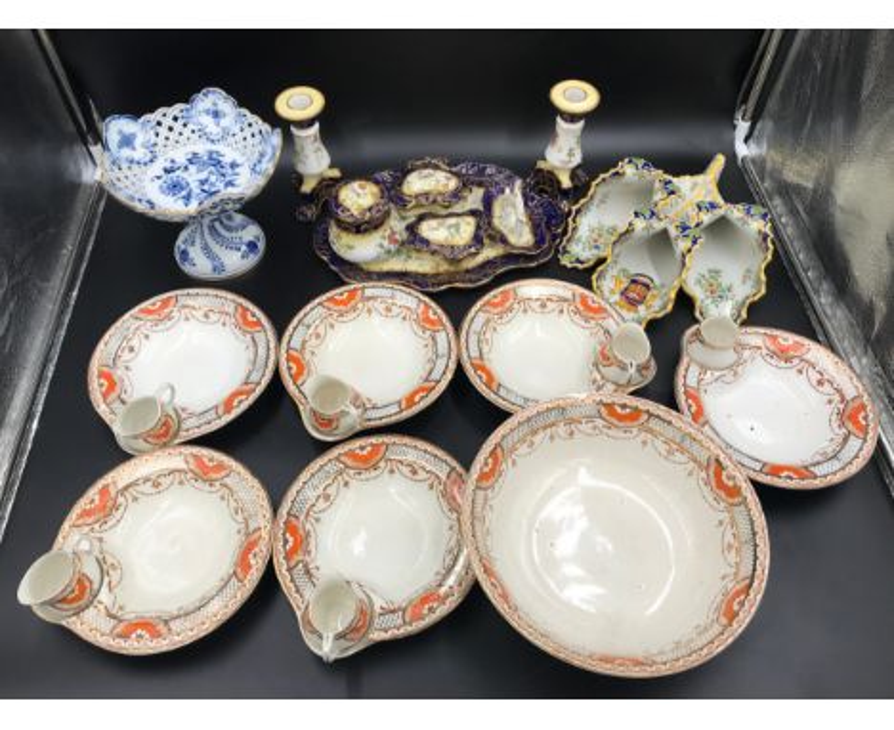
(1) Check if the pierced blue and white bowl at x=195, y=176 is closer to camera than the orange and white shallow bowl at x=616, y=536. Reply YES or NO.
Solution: NO.
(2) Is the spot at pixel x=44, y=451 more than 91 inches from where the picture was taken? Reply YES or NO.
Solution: NO.
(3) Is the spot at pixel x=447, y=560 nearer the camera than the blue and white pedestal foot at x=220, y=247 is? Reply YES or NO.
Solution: YES.
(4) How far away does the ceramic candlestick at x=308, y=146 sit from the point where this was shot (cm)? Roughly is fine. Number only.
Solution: 112
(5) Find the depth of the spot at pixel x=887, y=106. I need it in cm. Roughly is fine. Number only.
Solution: 100
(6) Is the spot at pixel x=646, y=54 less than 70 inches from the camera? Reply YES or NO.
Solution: YES.
